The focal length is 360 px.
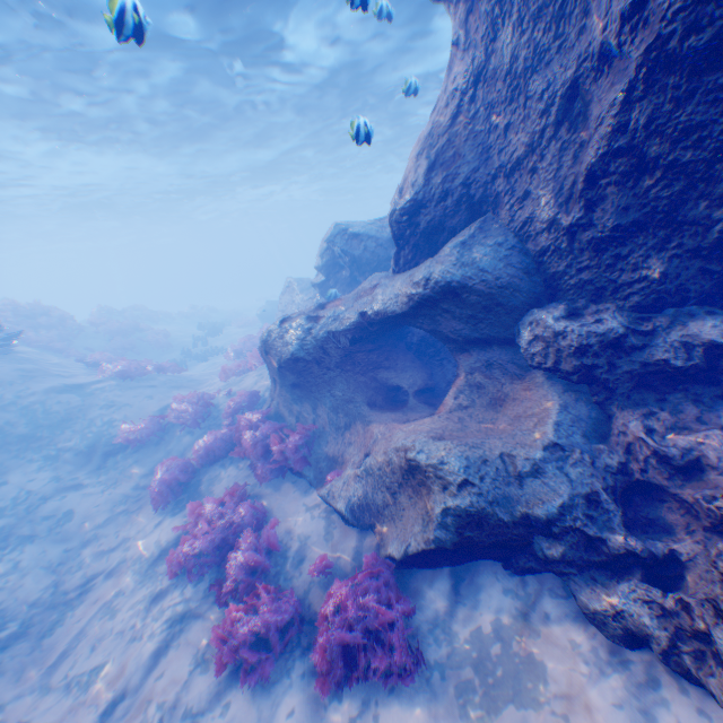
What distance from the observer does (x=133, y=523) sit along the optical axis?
883 centimetres

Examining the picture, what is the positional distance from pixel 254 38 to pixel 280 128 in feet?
31.9

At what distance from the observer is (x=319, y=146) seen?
1113 inches

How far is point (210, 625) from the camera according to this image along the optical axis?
6078 millimetres

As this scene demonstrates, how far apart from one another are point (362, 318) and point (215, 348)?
791 inches

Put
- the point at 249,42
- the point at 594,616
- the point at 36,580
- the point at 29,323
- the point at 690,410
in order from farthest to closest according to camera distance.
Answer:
the point at 29,323 → the point at 249,42 → the point at 36,580 → the point at 690,410 → the point at 594,616

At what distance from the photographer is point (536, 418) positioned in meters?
5.47

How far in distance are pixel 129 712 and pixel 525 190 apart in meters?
9.82

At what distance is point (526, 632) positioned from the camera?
4.56 m

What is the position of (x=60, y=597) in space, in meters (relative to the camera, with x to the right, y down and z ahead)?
(-6.05, 4.74, 7.27)

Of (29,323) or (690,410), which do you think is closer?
(690,410)

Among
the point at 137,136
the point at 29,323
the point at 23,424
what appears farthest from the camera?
the point at 137,136

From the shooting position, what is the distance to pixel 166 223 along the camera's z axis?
51812 mm

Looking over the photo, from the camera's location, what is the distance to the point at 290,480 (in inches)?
334

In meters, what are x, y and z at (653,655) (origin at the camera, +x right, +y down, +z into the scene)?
(3.05, 3.07, 3.77)

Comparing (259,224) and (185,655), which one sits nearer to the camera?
(185,655)

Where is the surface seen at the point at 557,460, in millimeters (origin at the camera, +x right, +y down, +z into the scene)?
(2594, 1308, 4785)

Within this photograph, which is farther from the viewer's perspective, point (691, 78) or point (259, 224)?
point (259, 224)

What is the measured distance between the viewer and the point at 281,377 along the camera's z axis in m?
9.48

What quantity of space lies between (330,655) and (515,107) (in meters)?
8.45

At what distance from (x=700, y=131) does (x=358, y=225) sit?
31.1 ft

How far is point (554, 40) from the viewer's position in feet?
15.5

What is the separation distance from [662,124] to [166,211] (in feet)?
167
